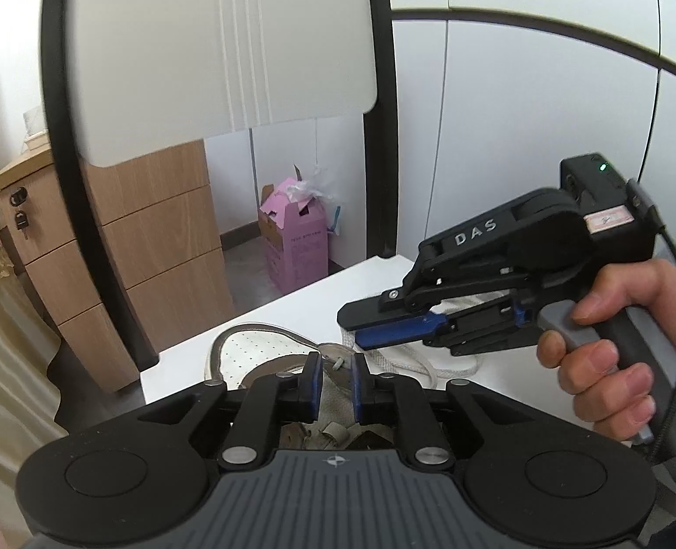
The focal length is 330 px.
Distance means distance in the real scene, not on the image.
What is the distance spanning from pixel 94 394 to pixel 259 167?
885mm

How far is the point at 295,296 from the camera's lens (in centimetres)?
35.2

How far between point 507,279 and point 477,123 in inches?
17.01

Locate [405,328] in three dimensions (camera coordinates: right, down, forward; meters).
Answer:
(0.040, 0.032, 0.191)

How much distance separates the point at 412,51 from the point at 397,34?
1.98 inches

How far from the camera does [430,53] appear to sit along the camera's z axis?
1.524 ft

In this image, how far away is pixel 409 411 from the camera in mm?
77

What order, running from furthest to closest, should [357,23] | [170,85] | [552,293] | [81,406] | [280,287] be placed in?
[280,287]
[81,406]
[357,23]
[170,85]
[552,293]

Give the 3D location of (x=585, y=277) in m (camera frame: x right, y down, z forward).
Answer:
(0.127, 0.001, 0.133)

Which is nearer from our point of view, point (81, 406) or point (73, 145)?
point (73, 145)

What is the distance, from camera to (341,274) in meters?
0.386

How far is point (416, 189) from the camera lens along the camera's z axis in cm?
63.2

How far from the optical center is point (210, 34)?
0.199 meters

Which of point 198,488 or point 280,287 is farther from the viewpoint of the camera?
point 280,287

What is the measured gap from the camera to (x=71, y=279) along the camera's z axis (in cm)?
45.1

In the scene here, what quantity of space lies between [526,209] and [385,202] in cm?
26.8

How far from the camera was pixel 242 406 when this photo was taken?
0.079 m
